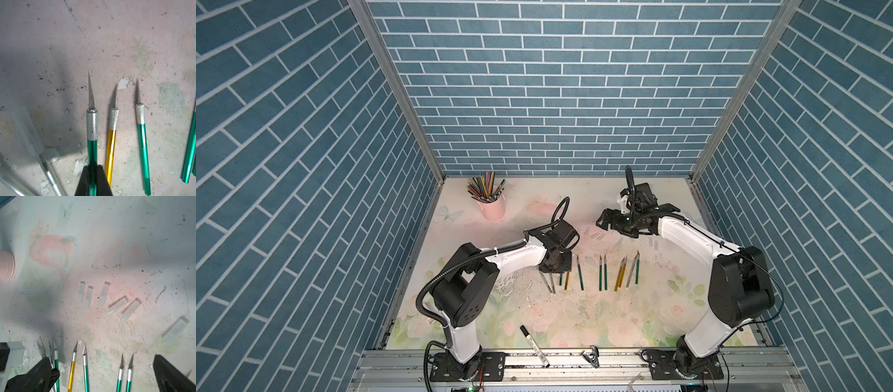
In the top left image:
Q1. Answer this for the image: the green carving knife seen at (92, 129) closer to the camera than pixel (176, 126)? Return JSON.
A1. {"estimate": true}

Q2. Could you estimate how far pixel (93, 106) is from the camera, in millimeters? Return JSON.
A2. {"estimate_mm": 100}

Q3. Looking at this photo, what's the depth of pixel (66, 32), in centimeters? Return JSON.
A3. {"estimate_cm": 9.0}

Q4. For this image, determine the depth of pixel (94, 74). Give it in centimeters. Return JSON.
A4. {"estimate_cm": 10.1}

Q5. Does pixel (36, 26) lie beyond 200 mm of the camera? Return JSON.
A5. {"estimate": false}

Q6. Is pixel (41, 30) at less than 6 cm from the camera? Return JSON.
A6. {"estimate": false}

